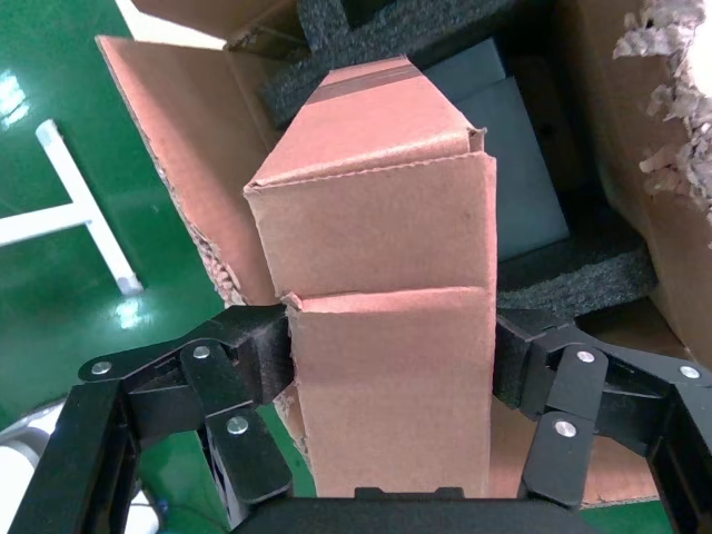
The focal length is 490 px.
The real-world distance between the surface at (267, 21) and the surface at (502, 107) is approximately 22.3 centimetres.
In this photo, of the surface at (511, 85) and the surface at (546, 134), the more distant one is the surface at (546, 134).
The direct distance between the surface at (535, 94) and the surface at (546, 134) works out to 4.1 centimetres.
